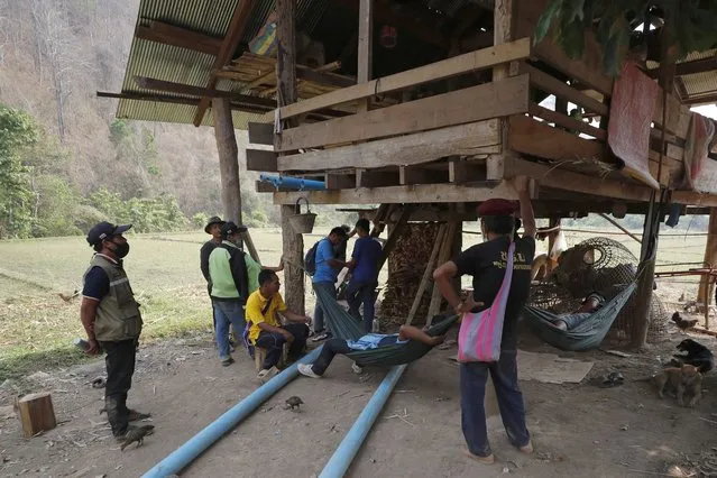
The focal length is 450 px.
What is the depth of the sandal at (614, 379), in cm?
385.4
